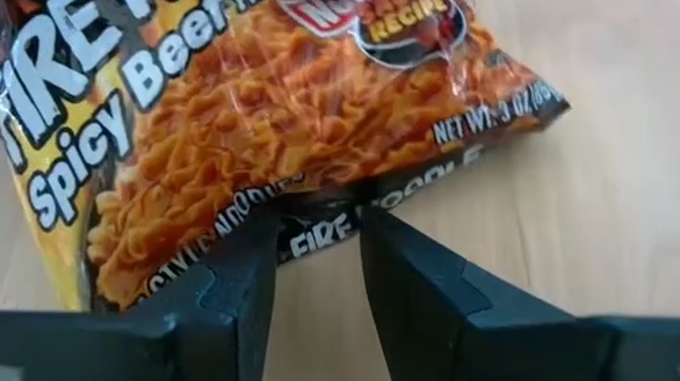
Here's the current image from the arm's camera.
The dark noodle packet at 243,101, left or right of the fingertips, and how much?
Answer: Roughly 1.7 cm left for the dark noodle packet at 243,101.
